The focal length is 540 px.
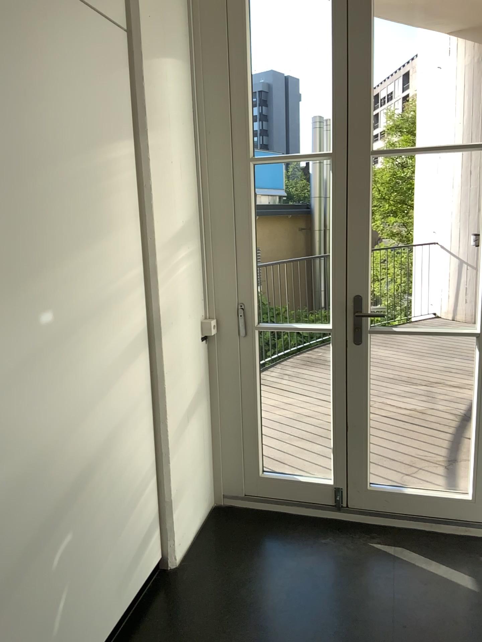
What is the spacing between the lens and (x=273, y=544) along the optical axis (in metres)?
2.46

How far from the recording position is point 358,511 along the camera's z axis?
2.61 m

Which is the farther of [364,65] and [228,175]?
[228,175]

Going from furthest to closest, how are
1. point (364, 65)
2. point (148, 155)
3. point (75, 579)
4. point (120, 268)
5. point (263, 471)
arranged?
point (263, 471), point (364, 65), point (148, 155), point (120, 268), point (75, 579)

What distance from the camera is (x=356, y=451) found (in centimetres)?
257

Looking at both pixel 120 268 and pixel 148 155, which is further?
pixel 148 155

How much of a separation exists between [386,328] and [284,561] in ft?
3.68

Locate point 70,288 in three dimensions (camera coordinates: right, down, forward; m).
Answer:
(-0.51, -0.09, 1.59)

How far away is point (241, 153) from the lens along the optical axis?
97.1 inches

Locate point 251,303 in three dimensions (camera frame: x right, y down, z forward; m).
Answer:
(0.04, -0.08, 2.62)

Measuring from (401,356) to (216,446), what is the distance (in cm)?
104

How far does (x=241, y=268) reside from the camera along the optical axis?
2.57 metres

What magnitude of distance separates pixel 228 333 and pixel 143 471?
0.81 m

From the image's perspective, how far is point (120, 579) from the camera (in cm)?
194

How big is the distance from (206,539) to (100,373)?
1.19 m

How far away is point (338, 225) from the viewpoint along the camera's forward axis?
2402 mm

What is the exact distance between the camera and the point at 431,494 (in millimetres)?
2525

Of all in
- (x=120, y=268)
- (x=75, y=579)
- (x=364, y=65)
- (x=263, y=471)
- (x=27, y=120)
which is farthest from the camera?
(x=263, y=471)

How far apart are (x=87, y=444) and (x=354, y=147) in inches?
63.9

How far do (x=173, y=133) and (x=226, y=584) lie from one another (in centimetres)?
188

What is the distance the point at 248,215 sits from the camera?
2537 mm

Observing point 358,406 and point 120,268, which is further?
point 358,406

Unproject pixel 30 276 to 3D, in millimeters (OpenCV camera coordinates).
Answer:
(-558, -114, 1411)
